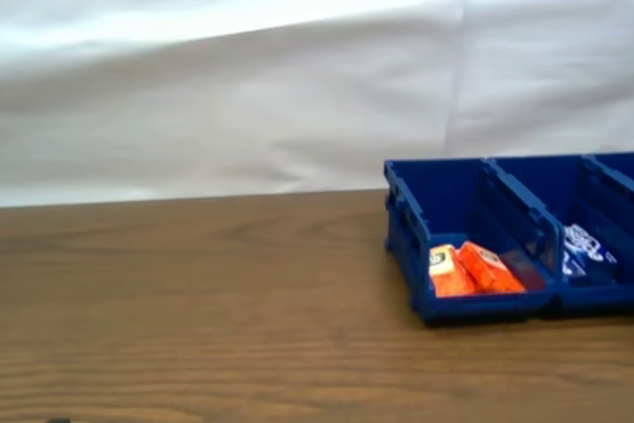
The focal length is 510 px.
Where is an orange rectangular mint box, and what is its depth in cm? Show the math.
Location: (486, 267)
Edges: (464, 244), (506, 292)
Size in the image = sqrt((506 - 464)^2 + (292 - 244)^2) = 64 px
Physical size ≈ 5.0 cm
Distance = focal length * physical size / size in the image = 510 * 5.0 / 64 = 39.8 cm
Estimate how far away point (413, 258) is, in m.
0.393
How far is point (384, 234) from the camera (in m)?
0.532
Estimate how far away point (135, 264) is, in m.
0.484
